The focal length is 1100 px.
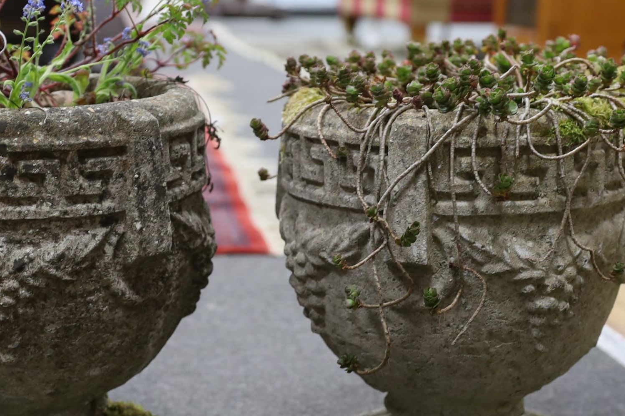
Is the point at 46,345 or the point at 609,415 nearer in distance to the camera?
the point at 46,345

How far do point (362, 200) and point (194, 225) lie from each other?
0.65 feet

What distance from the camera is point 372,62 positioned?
4.49ft

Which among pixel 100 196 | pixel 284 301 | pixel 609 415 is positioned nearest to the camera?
pixel 100 196

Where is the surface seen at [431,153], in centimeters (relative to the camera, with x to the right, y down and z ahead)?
(12, -6, 116)

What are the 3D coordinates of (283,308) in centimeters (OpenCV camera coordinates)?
(-5, 19, 208)

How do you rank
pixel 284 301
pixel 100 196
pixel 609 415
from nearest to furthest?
pixel 100 196
pixel 609 415
pixel 284 301

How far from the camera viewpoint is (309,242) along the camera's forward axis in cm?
126

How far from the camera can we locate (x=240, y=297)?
2138mm

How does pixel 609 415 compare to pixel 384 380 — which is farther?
pixel 609 415

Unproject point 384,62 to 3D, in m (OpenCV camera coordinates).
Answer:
(0.09, -0.18, 1.39)

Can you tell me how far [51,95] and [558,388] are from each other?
90cm

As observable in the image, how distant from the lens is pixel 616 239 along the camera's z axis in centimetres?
129

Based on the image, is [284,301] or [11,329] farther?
[284,301]

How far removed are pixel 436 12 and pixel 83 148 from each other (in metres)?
4.48

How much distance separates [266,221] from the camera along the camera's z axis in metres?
2.73

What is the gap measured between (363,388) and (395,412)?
1.09ft

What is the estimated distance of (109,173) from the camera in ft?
3.73

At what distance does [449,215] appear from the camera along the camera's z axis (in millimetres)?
1185

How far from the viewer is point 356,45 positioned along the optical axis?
6581 millimetres

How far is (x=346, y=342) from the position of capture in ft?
4.25

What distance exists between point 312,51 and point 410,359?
472cm

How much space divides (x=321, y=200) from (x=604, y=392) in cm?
71
